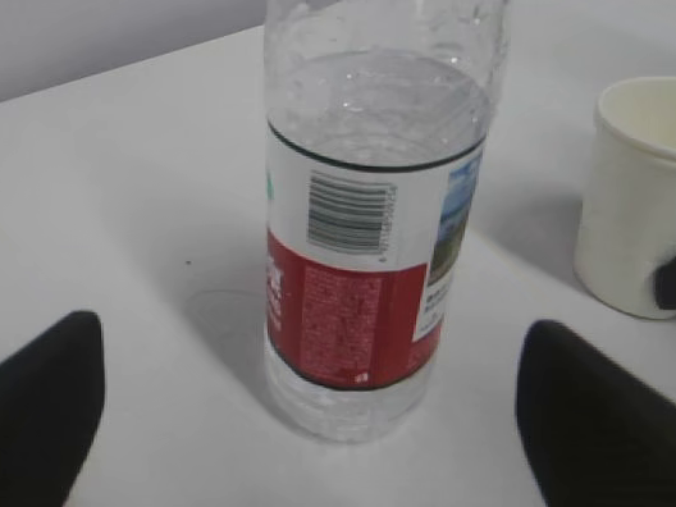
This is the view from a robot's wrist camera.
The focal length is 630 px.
Prompt: Where is the bottle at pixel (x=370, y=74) left-right relative to the gripper fingers, and how far? Answer in a sentence.
Response: For the fingers to line up with the bottle, the hand should shift 1.3 centimetres right.

Prompt: To line the hand up with the barcode, how far left or right, and how far up or down? Answer in a sentence.
Response: Getting the TCP in line with the barcode takes 0.9 centimetres right and 0.7 centimetres up.

Prompt: Measure the sideways offset of the cup from the jaws. Answer in a sentence.
Response: The left/right gap between the gripper fingers and the cup measures 13.4 centimetres right.

